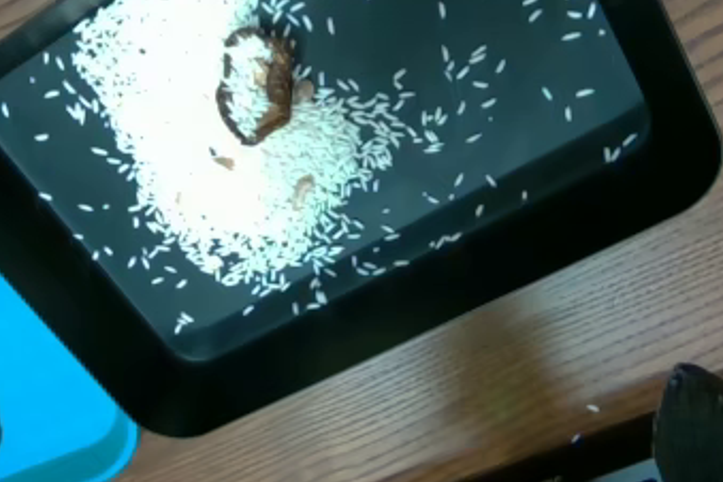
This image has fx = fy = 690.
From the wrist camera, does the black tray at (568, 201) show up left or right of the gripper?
right
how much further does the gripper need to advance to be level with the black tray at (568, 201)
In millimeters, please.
189
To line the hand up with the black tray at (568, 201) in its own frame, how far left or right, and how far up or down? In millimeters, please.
right 104, down 73
